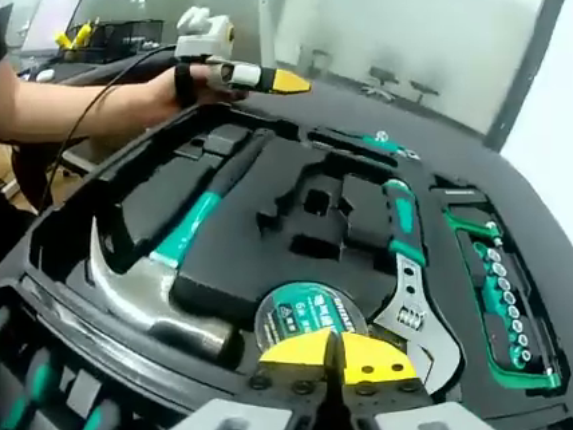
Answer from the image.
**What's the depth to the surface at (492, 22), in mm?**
It's about 496 millimeters away.

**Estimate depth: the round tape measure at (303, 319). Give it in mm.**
Maybe 127 millimeters.

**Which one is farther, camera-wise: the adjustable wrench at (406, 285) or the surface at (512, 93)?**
The surface at (512, 93), I'd say.

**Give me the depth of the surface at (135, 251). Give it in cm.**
Maybe 14.3 centimeters.

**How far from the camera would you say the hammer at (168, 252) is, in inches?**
It's 5.9 inches away.

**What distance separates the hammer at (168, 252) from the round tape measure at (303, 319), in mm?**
Around 82 millimeters, point to point.

